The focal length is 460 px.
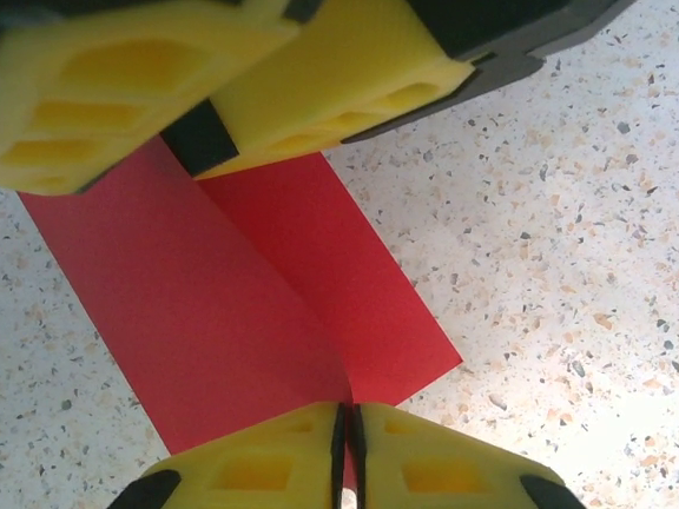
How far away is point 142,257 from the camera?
15.4 centimetres

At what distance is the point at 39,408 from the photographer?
0.155m

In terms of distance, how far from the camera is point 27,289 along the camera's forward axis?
0.522 feet

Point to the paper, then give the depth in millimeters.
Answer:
(237, 292), 151 millimeters

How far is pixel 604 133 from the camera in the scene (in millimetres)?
144

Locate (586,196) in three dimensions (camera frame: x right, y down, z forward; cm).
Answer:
(7.8, -1.8, 14.3)

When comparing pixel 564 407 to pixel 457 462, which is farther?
pixel 564 407

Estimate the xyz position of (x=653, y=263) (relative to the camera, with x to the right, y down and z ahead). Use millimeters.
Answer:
(97, 3, 140)

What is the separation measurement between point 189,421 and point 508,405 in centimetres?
10.1

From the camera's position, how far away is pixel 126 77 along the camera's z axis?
0.041m

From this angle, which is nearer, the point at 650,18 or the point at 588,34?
the point at 588,34

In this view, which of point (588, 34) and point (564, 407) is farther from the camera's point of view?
point (564, 407)

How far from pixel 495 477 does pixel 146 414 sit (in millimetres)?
125

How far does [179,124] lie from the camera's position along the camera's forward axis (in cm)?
8.8

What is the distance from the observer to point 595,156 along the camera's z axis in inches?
5.67

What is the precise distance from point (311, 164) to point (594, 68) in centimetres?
9.7

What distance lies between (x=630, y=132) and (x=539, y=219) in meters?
0.040

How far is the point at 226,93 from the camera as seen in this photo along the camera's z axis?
0.079 metres
